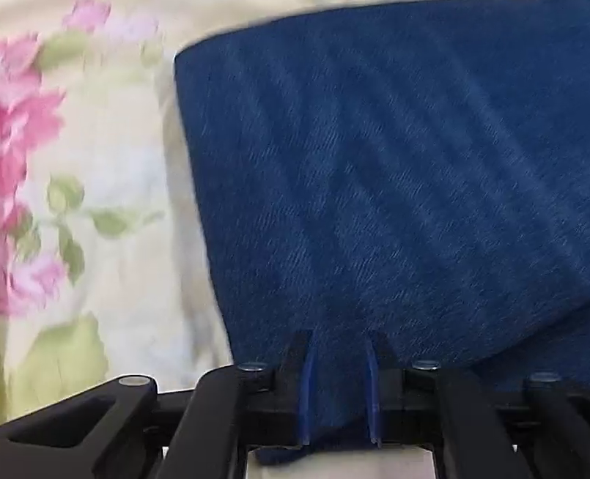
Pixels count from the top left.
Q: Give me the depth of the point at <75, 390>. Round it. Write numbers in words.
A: Nineteen centimetres
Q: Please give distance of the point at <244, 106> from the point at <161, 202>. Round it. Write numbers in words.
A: Six centimetres
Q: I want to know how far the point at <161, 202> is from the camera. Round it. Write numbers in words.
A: Twenty-four centimetres
